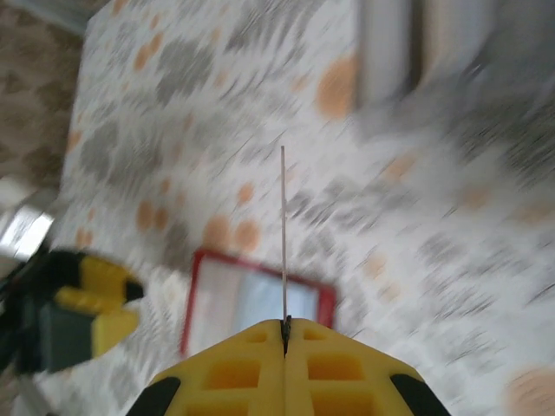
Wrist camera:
the camera and pixel 261,81 more than 10 cm apart? Answer: Yep
the camera and the holder located at 251,299 more than 70 cm apart? Answer: Nope
the camera and pixel 124,70 more than 24 cm apart? Answer: Yep
the camera and pixel 484,292 more than 9 cm apart? Answer: Yep
the camera and pixel 519,68 more than 10 cm apart? Answer: Yep
the camera and pixel 481,120 more than 7 cm apart? Answer: Yep
